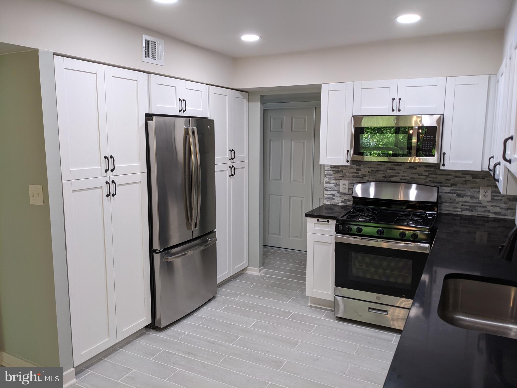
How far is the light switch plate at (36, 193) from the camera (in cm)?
251.3
